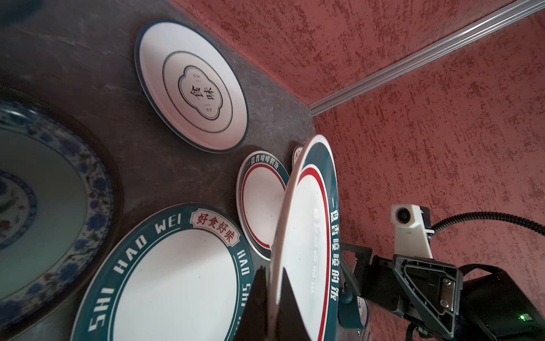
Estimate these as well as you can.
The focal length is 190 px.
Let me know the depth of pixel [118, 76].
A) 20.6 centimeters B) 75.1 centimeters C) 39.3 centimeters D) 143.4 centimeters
A) 20.6 centimeters
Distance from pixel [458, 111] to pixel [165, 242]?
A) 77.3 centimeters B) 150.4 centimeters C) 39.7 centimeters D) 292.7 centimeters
A) 77.3 centimeters
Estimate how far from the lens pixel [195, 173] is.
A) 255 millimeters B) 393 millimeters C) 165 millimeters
A) 255 millimeters
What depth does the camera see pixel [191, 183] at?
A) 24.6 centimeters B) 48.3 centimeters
A) 24.6 centimeters
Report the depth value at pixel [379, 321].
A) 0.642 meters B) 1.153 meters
A) 0.642 meters
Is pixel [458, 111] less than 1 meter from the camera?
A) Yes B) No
A) Yes
